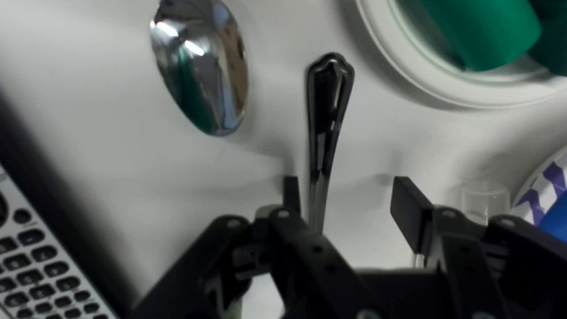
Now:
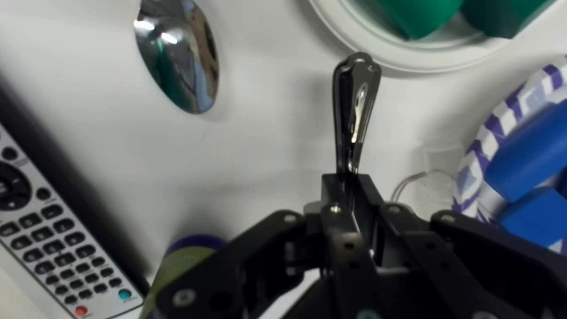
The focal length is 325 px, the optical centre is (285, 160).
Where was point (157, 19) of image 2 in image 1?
[182, 24]
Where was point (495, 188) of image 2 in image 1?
hidden
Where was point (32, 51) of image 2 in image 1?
[24, 43]
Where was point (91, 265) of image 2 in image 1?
[73, 299]
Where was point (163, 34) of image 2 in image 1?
[186, 42]
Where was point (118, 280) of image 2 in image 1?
[104, 316]
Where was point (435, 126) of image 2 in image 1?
[475, 165]
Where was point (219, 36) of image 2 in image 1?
[249, 45]
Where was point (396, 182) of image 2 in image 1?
hidden
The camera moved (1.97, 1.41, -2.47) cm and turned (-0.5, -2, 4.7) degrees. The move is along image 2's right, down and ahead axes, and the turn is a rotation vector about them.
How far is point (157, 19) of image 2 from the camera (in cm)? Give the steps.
In image 1: (182, 24)
Lens distortion: small
Without the rotation = (182, 24) rotated by (0.5, 2, -4.7) degrees = (183, 31)
Shift in x = 183 - 157 = 26 px
Pixels from centre = 183 - 285 = -102 px
Depth = (focal length * move right - pixels from centre * move ahead) / shift = (325 * 1.97 - (-102) * (-2.47)) / 26 = (640.25 - 251.94) / 26 = 388.31 / 26 = 14.9 cm
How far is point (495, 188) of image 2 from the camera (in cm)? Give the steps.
In image 1: hidden, so can't triangulate
Estimated depth ~ 21.2 cm
